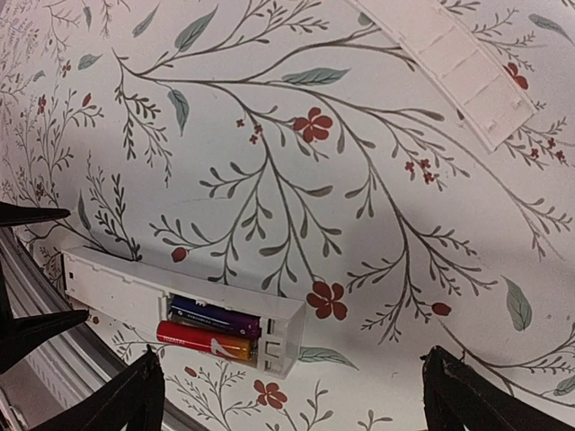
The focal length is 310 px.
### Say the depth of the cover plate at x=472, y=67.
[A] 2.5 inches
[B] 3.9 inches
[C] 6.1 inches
[B]

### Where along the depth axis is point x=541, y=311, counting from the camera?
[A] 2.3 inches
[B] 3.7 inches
[B]

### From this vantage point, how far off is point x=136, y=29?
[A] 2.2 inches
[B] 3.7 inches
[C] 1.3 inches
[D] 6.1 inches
[D]

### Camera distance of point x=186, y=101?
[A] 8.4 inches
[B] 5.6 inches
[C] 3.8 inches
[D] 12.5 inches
[B]

